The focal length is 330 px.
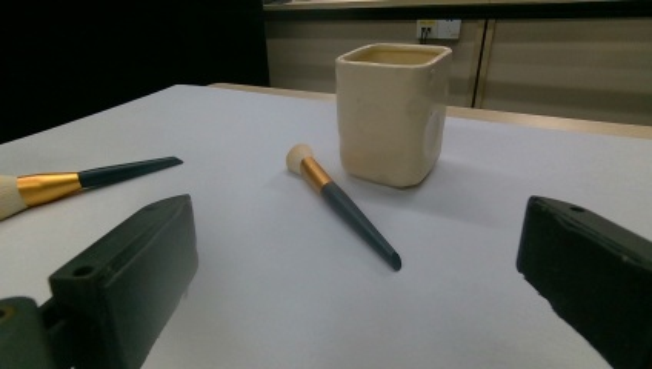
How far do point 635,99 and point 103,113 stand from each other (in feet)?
5.21

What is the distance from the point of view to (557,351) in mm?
166

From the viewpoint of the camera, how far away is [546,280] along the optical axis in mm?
80

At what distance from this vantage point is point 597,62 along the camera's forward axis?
45.82 inches

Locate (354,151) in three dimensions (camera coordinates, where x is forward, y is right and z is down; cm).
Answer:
(29.9, 2.7, -3.0)

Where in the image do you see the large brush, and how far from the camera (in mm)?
(76, 180), 324 mm

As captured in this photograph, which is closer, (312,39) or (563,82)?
(563,82)

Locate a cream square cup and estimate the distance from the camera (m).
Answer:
(392,111), 0.258 m

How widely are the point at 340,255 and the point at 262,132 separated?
0.25 m

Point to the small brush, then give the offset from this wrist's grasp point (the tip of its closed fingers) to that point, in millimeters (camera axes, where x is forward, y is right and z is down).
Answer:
(343, 203), offset (153, 6, 7)

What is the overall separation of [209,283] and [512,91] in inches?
57.91

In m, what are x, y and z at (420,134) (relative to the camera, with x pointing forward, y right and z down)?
(0.266, 0.077, -0.040)

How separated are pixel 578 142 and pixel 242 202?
1.164ft

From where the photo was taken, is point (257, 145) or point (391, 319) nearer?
point (391, 319)

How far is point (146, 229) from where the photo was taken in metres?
0.07

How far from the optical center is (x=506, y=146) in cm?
35.5

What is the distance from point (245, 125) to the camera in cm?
46.0

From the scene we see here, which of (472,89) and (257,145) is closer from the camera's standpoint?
(257,145)

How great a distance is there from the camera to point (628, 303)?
6.1 centimetres

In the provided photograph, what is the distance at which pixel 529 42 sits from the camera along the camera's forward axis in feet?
4.05
